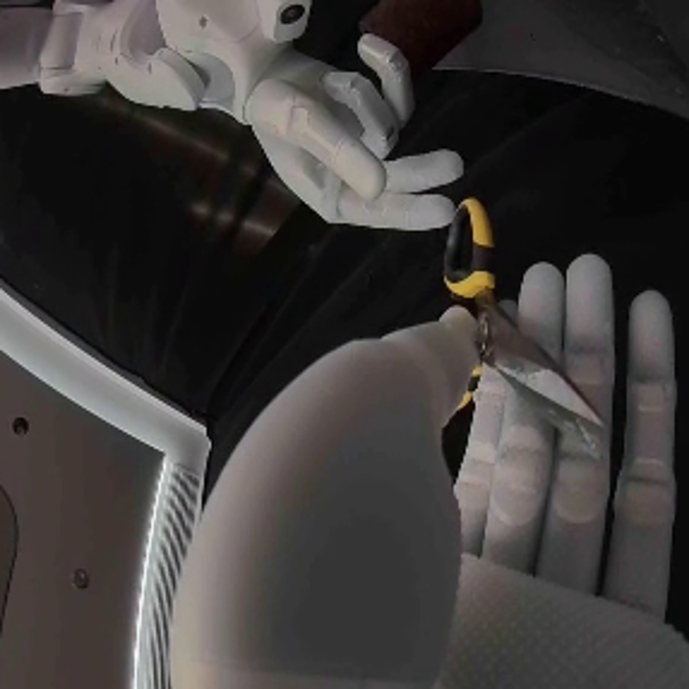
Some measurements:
distance camera the surface at (229, 375)
Answer in metres. No need to be exact. Answer: Looks like 1.53 m.
Which one is closer to the lens, the surface at (284, 205) or the surface at (488, 186), in this image? Answer: That's the surface at (488, 186).
Of the two, the surface at (162, 186) and the surface at (195, 428), which one is farther back? Answer: The surface at (195, 428) is the farther one.
Please estimate how far the surface at (162, 186) lies from the surface at (346, 236). Answer in metres. No need to be exact. Answer: ~0.70 m
Between the surface at (488, 186) and the surface at (195, 428), what's the distance, in metres? No need to be exact. Answer: About 1.58 m.
I need the actual distance from the surface at (286, 274) to the surface at (284, 205), not the on-screen one. Answer in metres. No need to be exact. Answer: Approximately 0.23 m.
